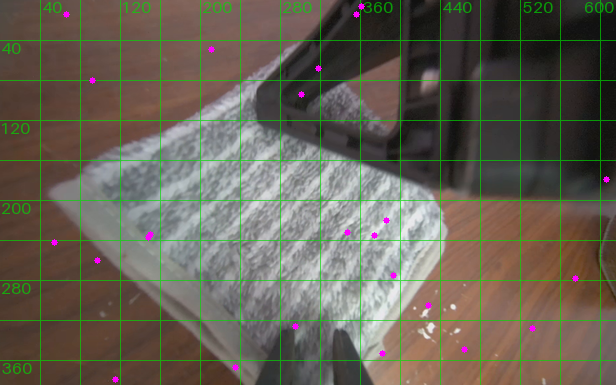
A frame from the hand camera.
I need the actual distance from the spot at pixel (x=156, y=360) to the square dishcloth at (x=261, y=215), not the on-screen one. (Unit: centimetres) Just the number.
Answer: 6.9
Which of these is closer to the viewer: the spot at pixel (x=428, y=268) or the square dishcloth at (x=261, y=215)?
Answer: square dishcloth at (x=261, y=215)
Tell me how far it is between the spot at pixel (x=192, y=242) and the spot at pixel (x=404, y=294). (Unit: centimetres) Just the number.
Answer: 11.5
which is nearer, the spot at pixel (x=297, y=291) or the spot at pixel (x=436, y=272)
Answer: spot at pixel (x=297, y=291)
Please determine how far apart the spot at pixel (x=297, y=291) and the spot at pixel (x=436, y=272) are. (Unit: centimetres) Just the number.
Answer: 10.7
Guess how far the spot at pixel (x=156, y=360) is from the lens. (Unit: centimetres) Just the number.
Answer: 9.1
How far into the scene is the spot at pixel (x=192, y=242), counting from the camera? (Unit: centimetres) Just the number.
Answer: 9.4
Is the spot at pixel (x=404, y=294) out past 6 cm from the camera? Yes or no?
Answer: Yes.
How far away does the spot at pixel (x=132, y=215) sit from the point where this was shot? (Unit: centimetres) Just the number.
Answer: 8.9
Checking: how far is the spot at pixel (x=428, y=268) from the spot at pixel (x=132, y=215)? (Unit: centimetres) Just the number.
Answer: 15.9
